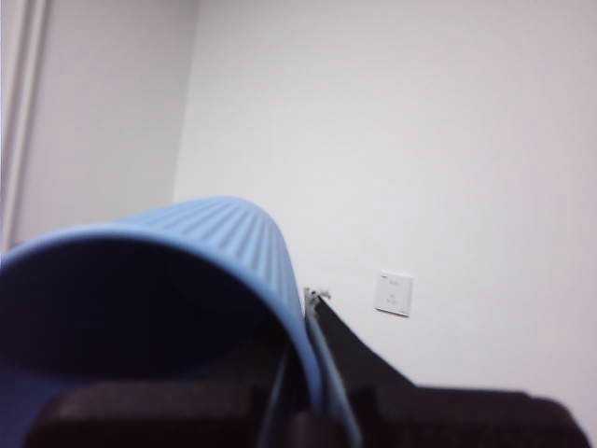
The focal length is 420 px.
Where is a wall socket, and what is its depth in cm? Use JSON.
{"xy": [394, 293], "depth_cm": 96.8}
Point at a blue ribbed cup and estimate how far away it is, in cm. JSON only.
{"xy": [187, 242], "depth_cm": 8.7}
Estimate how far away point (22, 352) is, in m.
0.115
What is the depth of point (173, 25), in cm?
120.9
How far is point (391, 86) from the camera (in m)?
1.015
